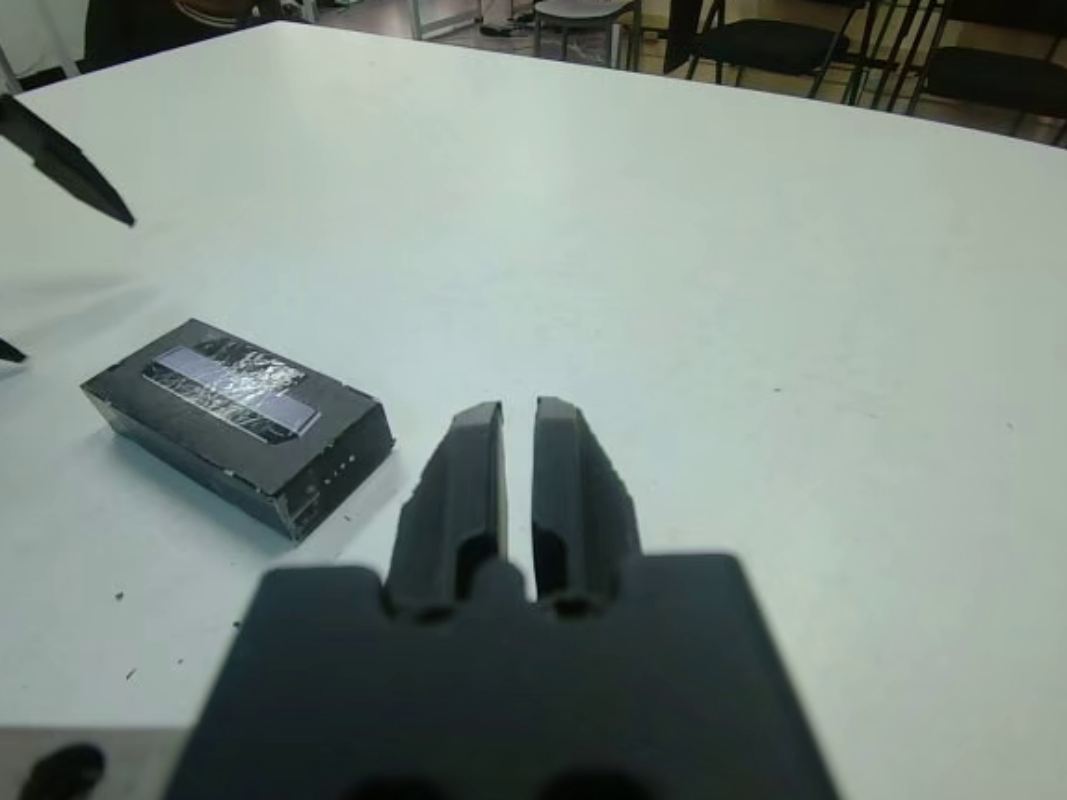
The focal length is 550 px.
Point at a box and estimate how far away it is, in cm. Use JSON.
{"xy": [281, 440], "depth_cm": 19.3}
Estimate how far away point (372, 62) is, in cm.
61.2
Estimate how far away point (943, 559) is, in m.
0.188
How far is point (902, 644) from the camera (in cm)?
16.6
